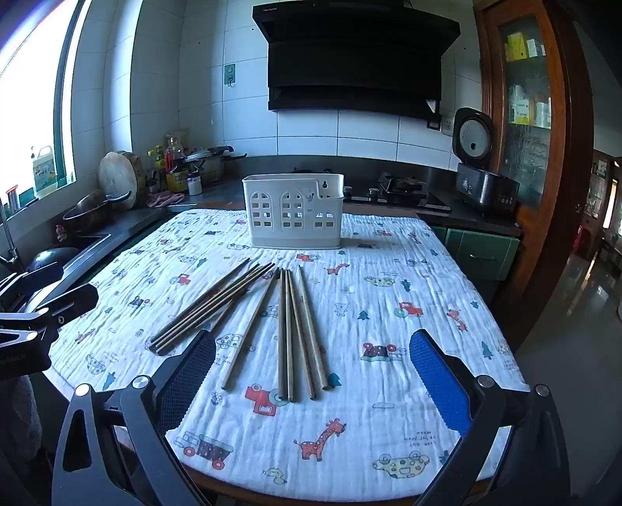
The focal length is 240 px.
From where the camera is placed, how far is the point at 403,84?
0.871 metres

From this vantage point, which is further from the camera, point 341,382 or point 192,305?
point 192,305

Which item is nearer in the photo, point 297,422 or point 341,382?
point 297,422

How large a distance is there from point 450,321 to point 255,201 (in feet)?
1.313

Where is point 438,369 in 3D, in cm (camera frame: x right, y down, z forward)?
(5.0, 4.1, 7.8)

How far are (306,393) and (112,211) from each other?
124.1cm

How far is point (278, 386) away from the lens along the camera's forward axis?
22.2cm

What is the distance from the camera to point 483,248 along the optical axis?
2.544ft

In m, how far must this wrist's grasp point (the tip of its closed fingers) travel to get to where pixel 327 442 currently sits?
0.129

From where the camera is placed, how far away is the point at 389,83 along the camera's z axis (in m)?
0.883

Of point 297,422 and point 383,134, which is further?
point 383,134

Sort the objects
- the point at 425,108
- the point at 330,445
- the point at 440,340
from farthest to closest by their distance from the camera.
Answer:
the point at 425,108 > the point at 440,340 > the point at 330,445

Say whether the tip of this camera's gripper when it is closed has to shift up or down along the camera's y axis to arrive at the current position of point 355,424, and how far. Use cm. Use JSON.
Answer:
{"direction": "down", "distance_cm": 11.2}

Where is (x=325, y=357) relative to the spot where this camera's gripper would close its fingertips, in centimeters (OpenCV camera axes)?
(1.6, 6.9, 12.8)

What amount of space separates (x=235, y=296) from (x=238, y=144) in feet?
3.901

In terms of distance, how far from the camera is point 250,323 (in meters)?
0.294

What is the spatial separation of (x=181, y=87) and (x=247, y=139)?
0.625 meters

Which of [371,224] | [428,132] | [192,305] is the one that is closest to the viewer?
[192,305]

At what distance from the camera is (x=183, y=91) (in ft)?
3.413

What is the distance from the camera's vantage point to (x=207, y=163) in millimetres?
1092

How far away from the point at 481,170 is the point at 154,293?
119.6cm

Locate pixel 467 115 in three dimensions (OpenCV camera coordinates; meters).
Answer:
(0.776, -0.739, 0.815)

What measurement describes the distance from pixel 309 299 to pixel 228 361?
5.81 inches

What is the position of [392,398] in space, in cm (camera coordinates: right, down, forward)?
(8.4, 13.6, 20.6)

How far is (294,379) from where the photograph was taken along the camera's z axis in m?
0.230

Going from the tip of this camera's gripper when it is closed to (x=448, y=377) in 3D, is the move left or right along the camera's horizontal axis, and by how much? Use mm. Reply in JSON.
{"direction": "right", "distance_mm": 49}

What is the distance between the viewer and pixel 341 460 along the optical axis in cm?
15.5
